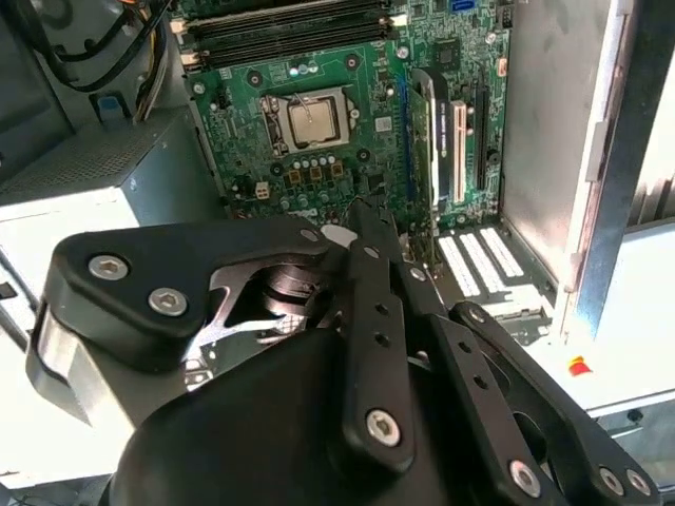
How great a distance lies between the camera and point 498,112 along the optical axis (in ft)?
1.121

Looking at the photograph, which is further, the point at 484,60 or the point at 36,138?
the point at 484,60

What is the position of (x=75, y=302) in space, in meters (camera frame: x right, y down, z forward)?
(-0.043, 0.009, 0.069)

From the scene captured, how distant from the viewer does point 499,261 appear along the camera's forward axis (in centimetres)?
35.4

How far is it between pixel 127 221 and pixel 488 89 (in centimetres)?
27.6

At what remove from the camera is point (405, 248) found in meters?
0.383

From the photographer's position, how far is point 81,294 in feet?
0.222

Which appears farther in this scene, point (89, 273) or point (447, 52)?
point (447, 52)

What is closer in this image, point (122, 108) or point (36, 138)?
point (36, 138)

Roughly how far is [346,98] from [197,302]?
0.284 metres

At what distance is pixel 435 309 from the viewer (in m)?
0.113

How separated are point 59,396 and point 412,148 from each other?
28.8 cm

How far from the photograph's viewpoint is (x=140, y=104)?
308 millimetres

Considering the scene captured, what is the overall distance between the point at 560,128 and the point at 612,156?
0.268ft

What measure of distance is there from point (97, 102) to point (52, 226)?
0.509ft

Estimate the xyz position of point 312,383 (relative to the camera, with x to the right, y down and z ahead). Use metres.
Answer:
(-0.004, 0.024, 0.075)

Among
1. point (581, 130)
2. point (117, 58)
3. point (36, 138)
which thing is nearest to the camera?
point (581, 130)

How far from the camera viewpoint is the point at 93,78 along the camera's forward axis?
319 millimetres

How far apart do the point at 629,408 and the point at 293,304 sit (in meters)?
0.633

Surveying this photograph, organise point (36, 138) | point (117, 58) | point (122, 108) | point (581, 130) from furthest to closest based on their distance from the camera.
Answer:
point (122, 108)
point (117, 58)
point (36, 138)
point (581, 130)

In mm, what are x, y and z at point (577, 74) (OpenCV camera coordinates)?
(141, -103, 242)

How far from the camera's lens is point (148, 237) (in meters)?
0.085

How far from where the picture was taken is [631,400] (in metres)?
0.549
